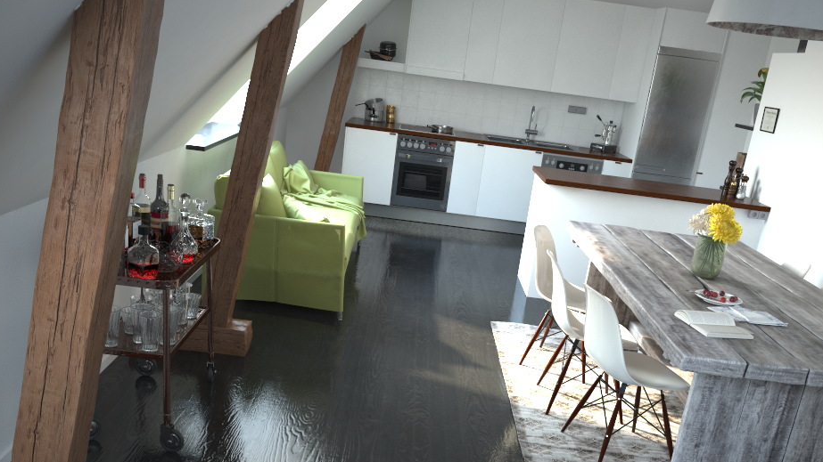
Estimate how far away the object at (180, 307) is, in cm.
349.4
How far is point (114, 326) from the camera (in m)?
3.11
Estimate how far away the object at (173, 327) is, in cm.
324.6
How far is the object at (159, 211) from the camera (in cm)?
341.0
